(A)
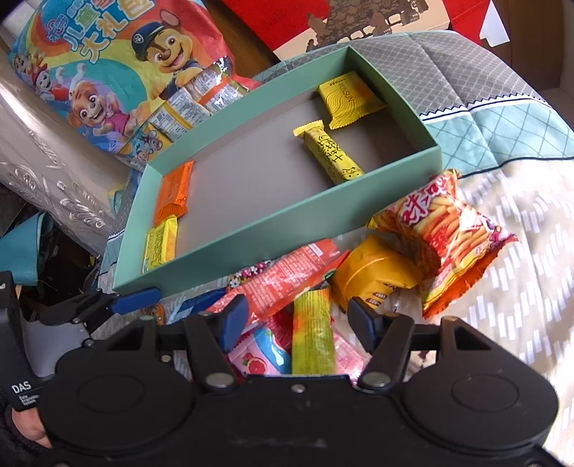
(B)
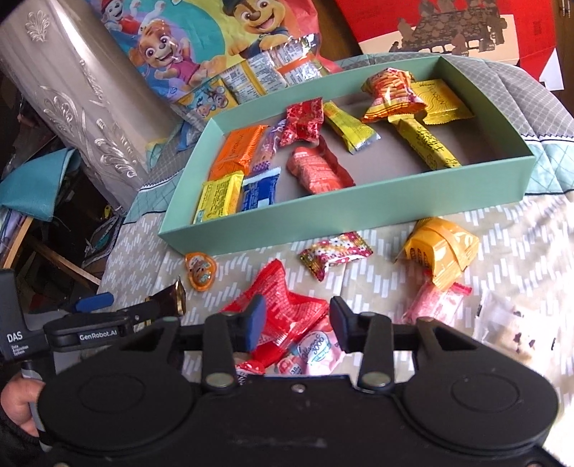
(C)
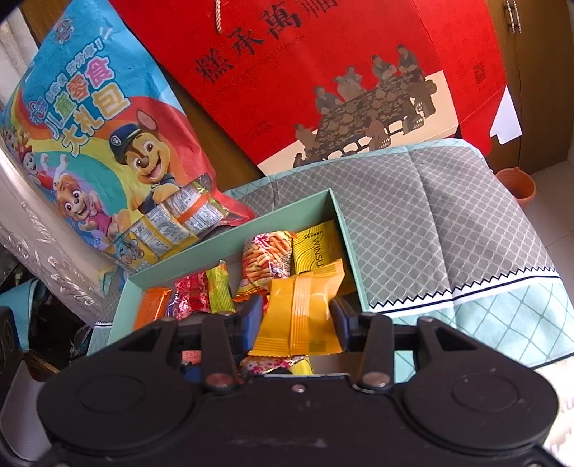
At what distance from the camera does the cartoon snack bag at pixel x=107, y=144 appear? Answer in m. ~0.348 m
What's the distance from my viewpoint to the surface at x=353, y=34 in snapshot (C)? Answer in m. ~0.285 m
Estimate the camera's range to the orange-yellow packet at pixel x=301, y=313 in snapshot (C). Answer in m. ~0.134 m
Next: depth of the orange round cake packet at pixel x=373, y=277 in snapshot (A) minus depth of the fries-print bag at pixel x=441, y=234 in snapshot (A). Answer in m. ~0.033 m
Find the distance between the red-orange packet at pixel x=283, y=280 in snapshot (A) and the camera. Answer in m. ~0.196 m
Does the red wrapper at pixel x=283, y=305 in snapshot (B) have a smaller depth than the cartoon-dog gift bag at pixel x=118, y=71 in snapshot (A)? Yes
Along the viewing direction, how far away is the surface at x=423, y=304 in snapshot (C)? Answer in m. ~0.228 m
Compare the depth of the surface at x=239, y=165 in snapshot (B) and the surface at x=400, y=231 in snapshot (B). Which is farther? The surface at x=239, y=165 in snapshot (B)
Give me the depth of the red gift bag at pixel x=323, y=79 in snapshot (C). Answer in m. ~0.338 m
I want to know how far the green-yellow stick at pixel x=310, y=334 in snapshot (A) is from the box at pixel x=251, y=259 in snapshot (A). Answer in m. ~0.110 m
